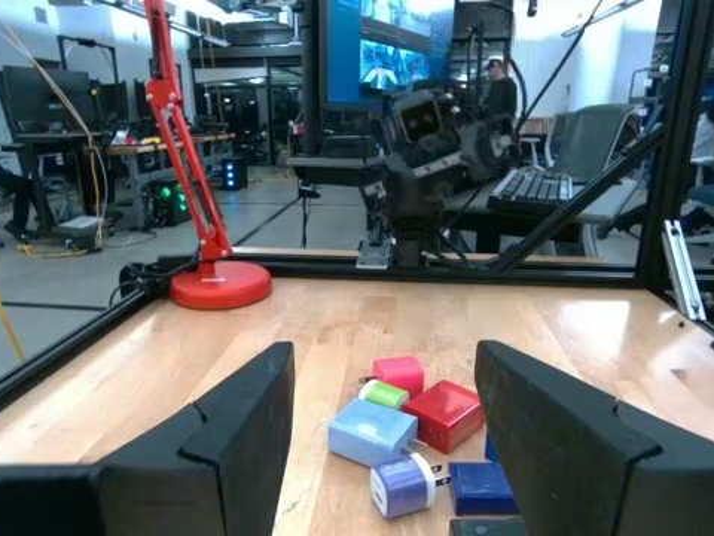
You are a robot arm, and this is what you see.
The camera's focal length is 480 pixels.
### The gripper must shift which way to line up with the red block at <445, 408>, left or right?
Right.

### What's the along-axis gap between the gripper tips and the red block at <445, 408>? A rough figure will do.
Approx. 23 centimetres.

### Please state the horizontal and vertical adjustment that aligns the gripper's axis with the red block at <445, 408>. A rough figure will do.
Right by 7 centimetres and down by 18 centimetres.

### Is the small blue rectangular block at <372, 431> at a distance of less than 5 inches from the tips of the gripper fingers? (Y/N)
N.

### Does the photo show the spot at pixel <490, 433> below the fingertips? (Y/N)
Y.

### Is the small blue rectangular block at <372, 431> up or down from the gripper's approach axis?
Down.

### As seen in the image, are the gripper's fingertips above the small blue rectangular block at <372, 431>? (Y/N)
Y.

